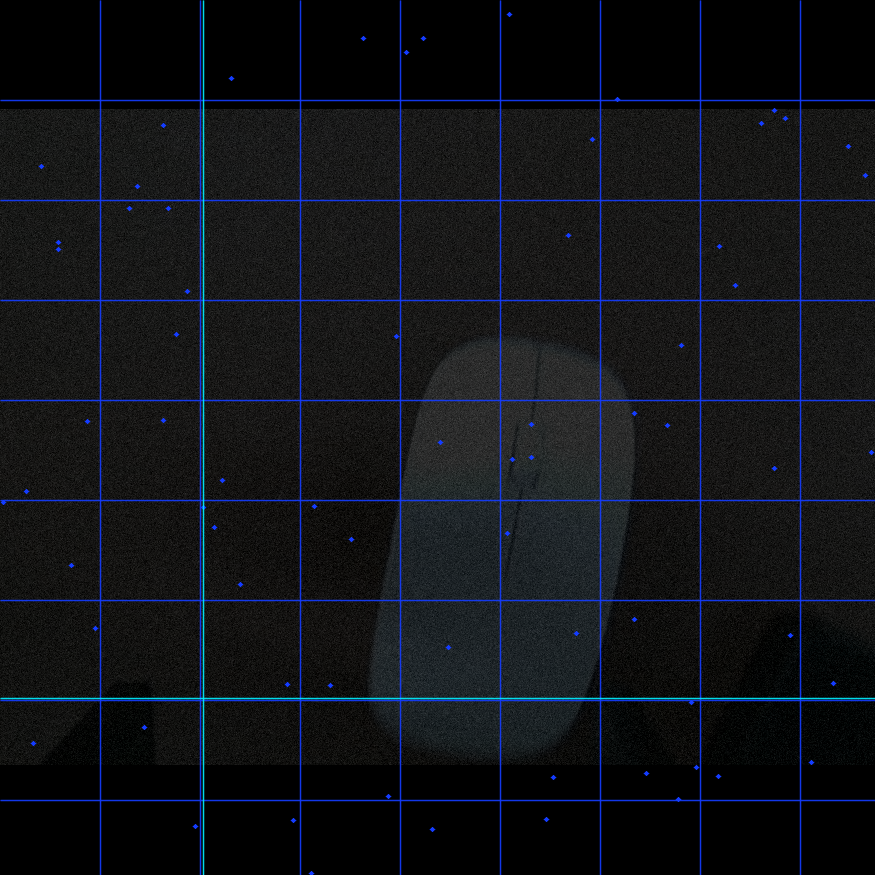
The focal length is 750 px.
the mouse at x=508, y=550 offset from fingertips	Right by 3.1 cm, up by 3.0 cm and forward by 1.6 cm.
